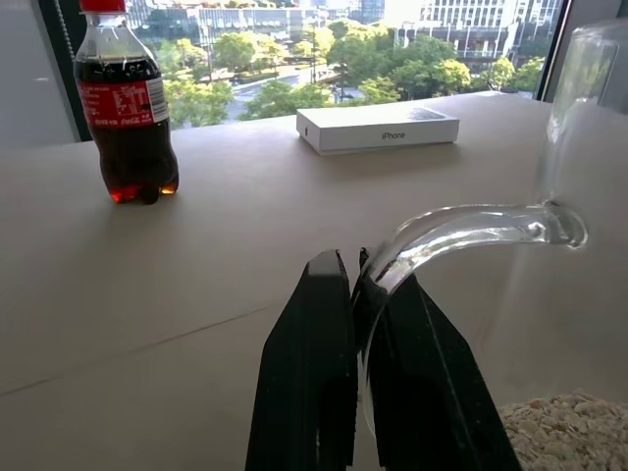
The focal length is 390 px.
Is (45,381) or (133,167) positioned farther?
(133,167)

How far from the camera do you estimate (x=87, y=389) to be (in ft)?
0.500

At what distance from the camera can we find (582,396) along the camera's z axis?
133 mm

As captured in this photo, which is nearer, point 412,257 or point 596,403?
point 412,257

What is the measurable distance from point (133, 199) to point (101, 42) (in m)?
0.112

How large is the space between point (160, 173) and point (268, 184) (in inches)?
3.43

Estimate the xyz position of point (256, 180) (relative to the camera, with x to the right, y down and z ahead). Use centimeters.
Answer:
(-5.6, -5.0, 34.6)

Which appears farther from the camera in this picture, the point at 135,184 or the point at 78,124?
the point at 78,124

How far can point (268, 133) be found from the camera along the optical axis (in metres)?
0.481

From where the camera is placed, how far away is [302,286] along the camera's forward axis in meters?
0.075

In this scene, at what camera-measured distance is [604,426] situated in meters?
0.124

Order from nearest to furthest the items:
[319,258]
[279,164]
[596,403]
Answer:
1. [319,258]
2. [596,403]
3. [279,164]

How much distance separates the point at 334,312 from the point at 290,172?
1.010ft

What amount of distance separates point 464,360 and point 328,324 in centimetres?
2.3

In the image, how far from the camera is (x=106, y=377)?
15.8 cm

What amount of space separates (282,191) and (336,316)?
0.264m

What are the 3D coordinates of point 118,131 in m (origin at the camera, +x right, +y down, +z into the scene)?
(-0.144, -0.075, 0.276)

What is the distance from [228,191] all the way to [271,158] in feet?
0.305

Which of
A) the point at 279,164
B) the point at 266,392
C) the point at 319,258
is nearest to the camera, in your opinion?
the point at 266,392

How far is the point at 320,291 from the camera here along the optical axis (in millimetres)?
73

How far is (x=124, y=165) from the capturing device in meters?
0.290

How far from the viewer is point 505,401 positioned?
0.440 feet

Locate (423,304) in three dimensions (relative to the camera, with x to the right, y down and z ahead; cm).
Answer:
(1.9, 1.2, 7.1)
